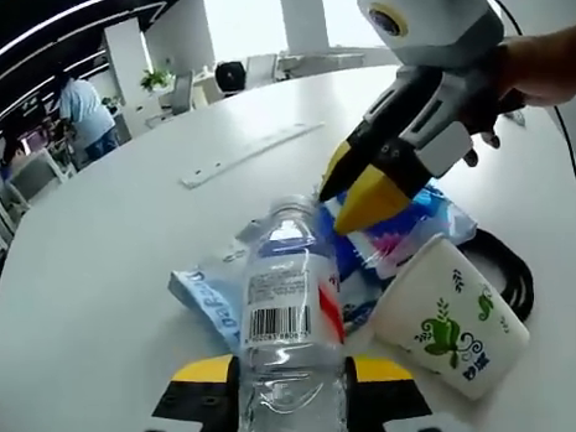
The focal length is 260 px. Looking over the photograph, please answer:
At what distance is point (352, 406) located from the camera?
6.6 cm

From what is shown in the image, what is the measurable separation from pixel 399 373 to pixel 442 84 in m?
0.151

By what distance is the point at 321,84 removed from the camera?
910 mm

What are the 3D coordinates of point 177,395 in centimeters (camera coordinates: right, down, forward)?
(-3.8, 6.1, 6.9)

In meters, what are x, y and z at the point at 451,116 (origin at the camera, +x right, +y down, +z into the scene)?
(0.083, -0.053, 0.108)

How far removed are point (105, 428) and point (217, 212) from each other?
0.252 metres

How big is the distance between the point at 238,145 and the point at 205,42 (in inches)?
172.82

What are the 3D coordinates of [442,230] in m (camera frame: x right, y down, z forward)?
(0.109, 0.008, 0.161)

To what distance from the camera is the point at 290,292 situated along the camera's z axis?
0.108 meters

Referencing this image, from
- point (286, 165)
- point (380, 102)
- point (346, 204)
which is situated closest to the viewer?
point (346, 204)

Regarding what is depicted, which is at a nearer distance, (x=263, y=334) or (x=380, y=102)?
(x=263, y=334)

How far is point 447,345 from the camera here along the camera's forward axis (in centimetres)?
9.9

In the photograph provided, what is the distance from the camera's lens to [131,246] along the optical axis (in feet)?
0.893

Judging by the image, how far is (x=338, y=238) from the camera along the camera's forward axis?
0.214m

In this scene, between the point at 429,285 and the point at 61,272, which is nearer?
the point at 429,285

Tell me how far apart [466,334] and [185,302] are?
181mm

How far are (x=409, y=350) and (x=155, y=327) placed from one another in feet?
0.617

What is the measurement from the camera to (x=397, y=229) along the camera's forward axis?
0.615 feet

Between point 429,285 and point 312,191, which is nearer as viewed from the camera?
point 429,285

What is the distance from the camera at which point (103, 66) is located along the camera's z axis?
3759mm

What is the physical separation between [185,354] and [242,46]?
4.030 meters

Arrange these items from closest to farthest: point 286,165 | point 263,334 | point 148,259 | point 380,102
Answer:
point 263,334 → point 380,102 → point 148,259 → point 286,165

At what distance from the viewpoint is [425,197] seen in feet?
0.539
